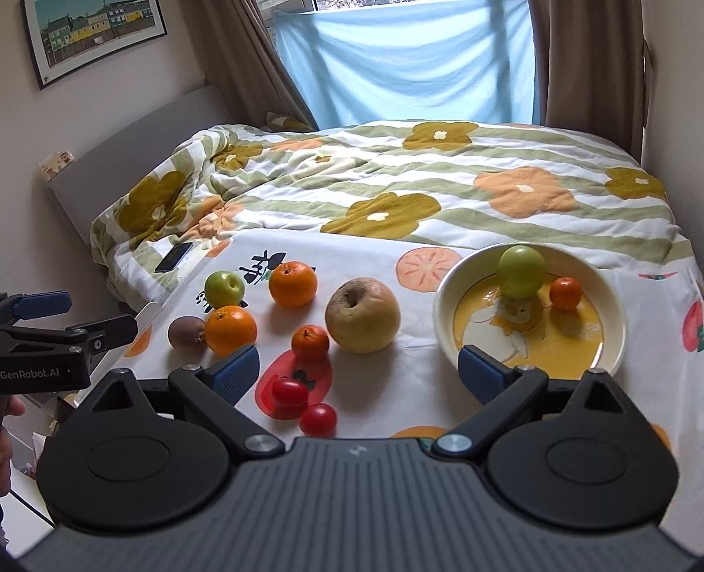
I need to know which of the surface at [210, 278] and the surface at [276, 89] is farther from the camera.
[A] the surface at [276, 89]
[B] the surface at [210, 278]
[A] the surface at [276, 89]
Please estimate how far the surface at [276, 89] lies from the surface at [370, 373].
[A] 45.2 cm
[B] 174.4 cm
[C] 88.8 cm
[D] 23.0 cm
[B] 174.4 cm
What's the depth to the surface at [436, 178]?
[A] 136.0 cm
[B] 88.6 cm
[B] 88.6 cm
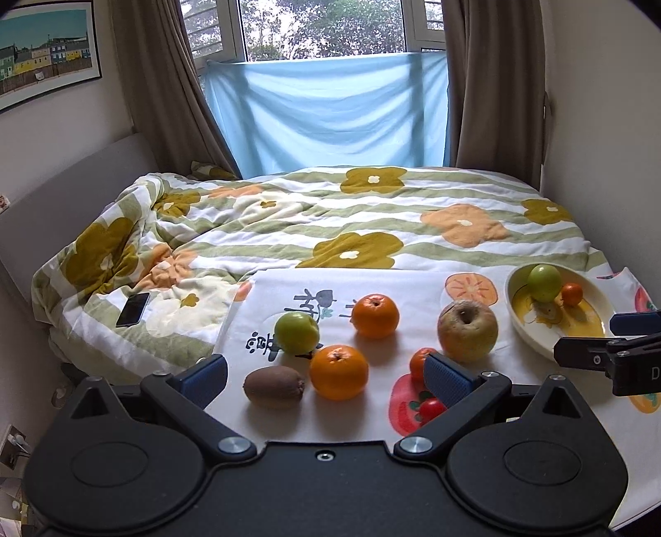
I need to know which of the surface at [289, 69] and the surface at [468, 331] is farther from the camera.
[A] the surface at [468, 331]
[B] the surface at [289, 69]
[B] the surface at [289, 69]
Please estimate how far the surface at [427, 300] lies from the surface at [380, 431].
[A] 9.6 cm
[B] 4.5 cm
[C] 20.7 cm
[C] 20.7 cm
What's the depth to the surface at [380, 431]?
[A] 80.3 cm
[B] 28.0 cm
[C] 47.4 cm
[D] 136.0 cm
[B] 28.0 cm
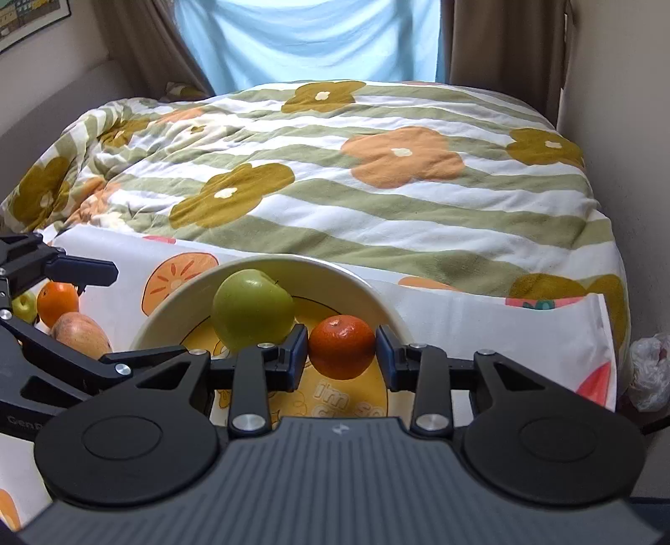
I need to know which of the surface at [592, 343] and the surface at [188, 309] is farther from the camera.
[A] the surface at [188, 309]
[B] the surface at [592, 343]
[A] the surface at [188, 309]
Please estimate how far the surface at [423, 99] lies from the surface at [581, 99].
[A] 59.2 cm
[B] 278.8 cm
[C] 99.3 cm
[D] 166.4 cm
[A] 59.2 cm
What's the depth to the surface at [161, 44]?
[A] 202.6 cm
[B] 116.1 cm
[B] 116.1 cm
